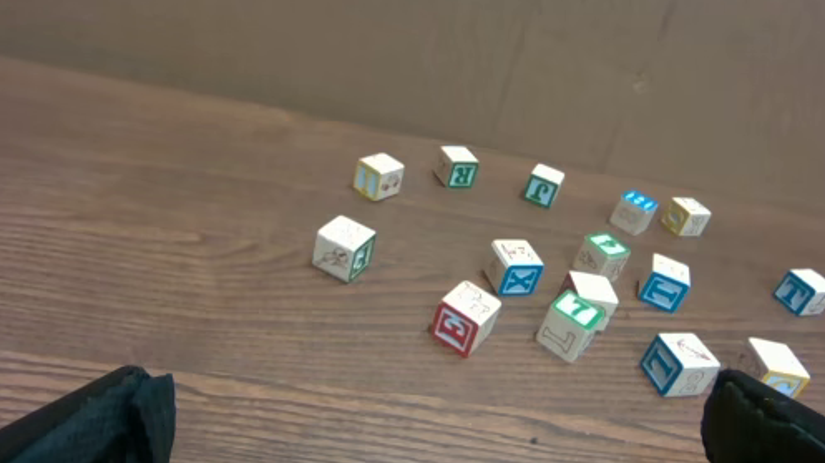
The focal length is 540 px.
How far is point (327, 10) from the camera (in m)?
0.559
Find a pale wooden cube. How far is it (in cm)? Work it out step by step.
Position in the image: (379, 171)
Edge pixels: (374, 200), (383, 153)
Size in the image = √((383 − 374)² + (200 − 153)²) = 48 px
Actual size ≈ 4.2 cm
Distance = focal length × actual size ÷ size in the image = 540 × 4.2 ÷ 48 = 47.2 cm
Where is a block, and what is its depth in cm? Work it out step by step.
Position in the image: (678, 364)
Edge pixels: (654, 386), (701, 344)
Size in the image = √((701 − 654)² + (386 − 344)²) = 63 px
Actual size ≈ 4.1 cm
Distance = focal length × actual size ÷ size in the image = 540 × 4.1 ÷ 63 = 35.1 cm
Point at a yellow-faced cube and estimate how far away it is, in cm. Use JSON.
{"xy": [686, 218], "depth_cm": 54.0}
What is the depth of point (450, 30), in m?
0.570
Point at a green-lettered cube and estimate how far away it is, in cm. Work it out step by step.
Position in the image: (605, 254)
Edge pixels: (581, 246), (622, 266)
Size in the image = √((622 − 581)² + (266 − 246)²) = 46 px
Actual size ≈ 3.6 cm
Distance = focal length × actual size ÷ size in the image = 540 × 3.6 ÷ 46 = 42.3 cm
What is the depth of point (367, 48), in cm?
58.0
